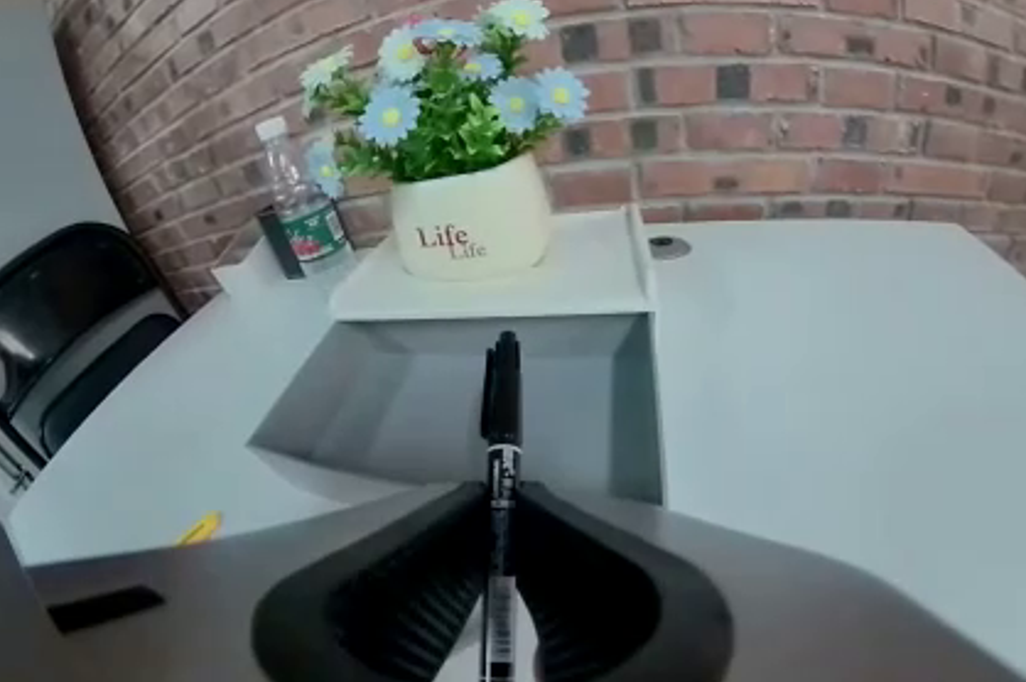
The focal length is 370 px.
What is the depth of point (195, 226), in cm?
64.8
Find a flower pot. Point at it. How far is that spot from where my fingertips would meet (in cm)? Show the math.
Where the fingertips would meet: pixel (485, 478), depth ≈ 10.7 cm
Flower pot: pixel (482, 224), depth ≈ 24.7 cm
Ahead = object depth − fingertip depth = 24.7 − 10.7 = 14.0 cm
Right of the fingertips ≈ -1.1 cm
Down from the fingertips ≈ -10.8 cm
Total distance = √(ahead² + right² + down²) = √(14.0² + (-1.1)² + (-10.8)²) = 17.7 cm
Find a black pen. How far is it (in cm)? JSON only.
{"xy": [501, 376], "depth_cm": 14.3}
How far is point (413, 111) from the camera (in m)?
0.191
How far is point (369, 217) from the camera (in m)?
0.564
